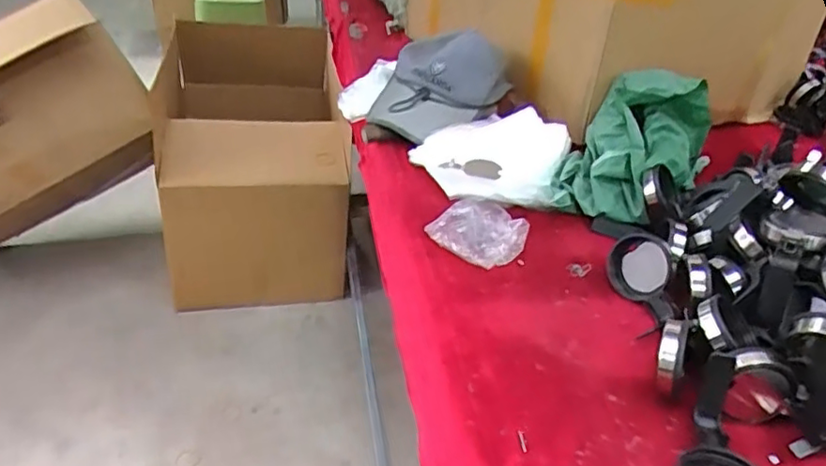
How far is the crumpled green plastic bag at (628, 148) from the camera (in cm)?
82.6
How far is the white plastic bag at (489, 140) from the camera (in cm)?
89.1
